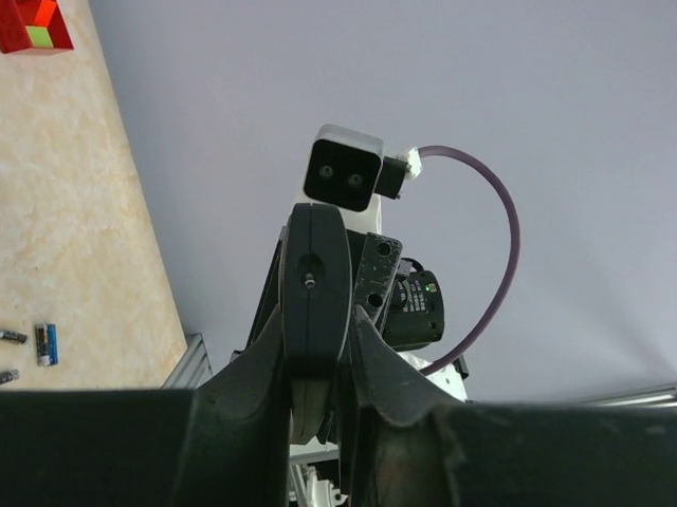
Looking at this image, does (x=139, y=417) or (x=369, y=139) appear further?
(x=369, y=139)

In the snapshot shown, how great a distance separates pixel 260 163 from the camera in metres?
0.805

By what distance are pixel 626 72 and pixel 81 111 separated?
2.809ft

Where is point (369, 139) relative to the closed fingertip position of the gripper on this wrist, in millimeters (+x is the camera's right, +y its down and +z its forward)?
(24, -89, 130)

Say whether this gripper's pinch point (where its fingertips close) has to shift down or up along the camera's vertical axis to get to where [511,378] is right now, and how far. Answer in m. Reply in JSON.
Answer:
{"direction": "down", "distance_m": 0.230}

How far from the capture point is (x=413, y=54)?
0.763m

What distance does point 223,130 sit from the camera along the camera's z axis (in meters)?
0.790

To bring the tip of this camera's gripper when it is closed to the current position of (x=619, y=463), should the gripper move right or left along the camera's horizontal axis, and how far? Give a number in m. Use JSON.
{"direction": "right", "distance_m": 0.025}

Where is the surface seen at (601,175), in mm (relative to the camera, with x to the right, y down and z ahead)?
(462, -137, 815)

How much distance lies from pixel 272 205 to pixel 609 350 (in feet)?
2.323

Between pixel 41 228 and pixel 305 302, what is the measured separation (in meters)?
0.507

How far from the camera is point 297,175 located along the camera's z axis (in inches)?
31.96

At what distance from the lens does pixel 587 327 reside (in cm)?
88.9

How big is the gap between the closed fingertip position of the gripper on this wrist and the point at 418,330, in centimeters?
19.9

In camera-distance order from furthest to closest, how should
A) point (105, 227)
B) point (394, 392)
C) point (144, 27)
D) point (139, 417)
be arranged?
point (144, 27)
point (105, 227)
point (394, 392)
point (139, 417)

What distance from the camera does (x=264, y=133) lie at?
79.3 cm

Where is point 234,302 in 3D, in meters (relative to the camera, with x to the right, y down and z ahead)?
(-0.202, 0.095, 0.878)

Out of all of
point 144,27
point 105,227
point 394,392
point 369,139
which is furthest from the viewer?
point 144,27

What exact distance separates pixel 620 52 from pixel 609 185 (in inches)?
8.66

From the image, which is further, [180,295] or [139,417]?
[180,295]

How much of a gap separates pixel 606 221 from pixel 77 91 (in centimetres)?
88.7

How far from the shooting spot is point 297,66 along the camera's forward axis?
2.513ft

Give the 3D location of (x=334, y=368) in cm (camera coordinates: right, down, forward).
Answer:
(-0.1, 2.4, 9.6)

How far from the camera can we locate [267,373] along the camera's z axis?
93 mm

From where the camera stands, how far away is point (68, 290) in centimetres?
51.6

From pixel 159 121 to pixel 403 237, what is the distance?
479 millimetres

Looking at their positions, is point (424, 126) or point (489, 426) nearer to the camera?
point (489, 426)
